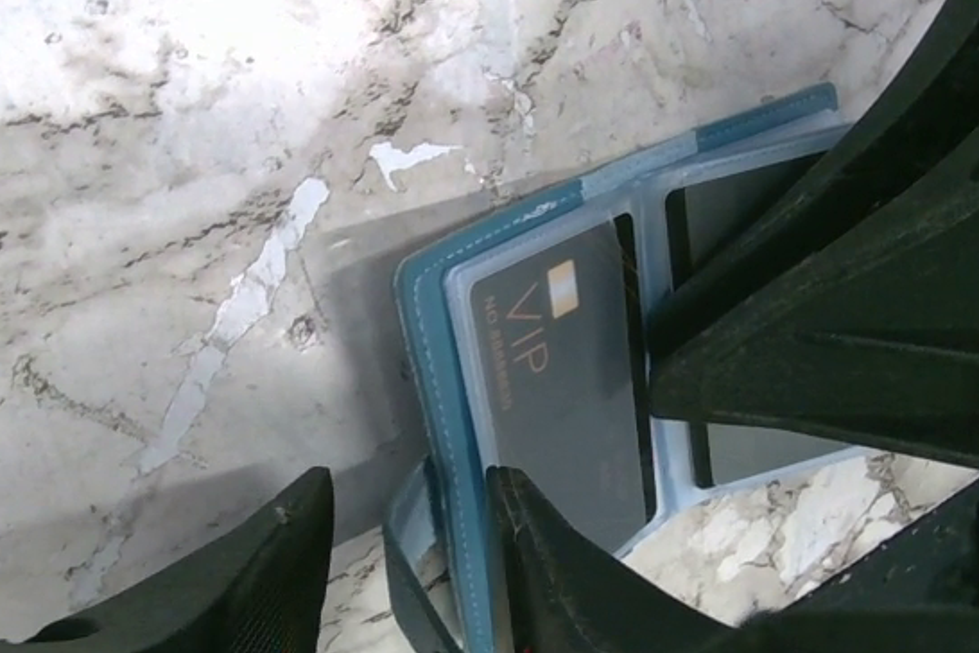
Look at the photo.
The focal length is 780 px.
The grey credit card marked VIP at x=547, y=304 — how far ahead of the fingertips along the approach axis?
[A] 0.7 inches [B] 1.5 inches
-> B
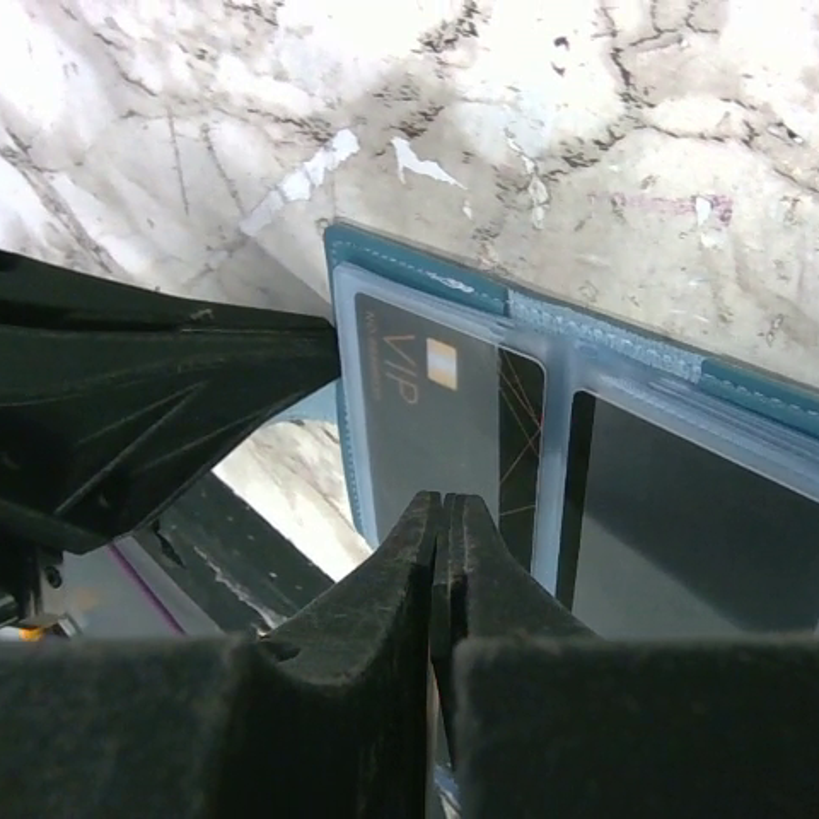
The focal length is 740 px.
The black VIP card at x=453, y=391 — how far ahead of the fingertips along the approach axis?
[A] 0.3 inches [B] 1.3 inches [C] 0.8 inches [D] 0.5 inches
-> B
